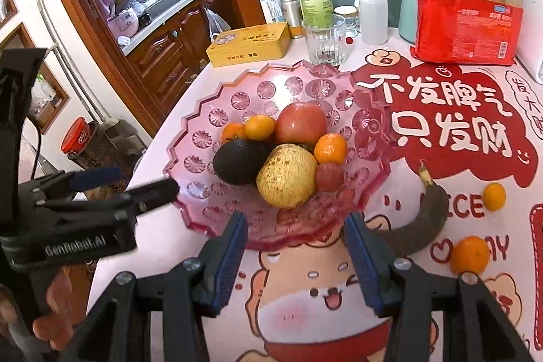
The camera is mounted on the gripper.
If a flash went off at the camera, which object would its light reach last, the yellow pear or the squeeze bottle at x=370, y=15? The squeeze bottle.
If you faced the camera, which of your ears, right or left, would be farther from the squeeze bottle at x=370, y=15? Right.
Tap the squeeze bottle at x=370, y=15 on its left side, camera view. Does the squeeze bottle at x=370, y=15 end up closer or farther, relative to the dark avocado? Farther.
To find the dark overripe banana in a copy of this photo rotated 180 degrees, should you look on the left or right? Left.
Compared with the red package, does the yellow pear have more room between it and the photo's bottom edge? No.
If the wrist rolled 180 degrees so the camera is upside down, would the dark avocado show up to the left or right of the lychee? Right.
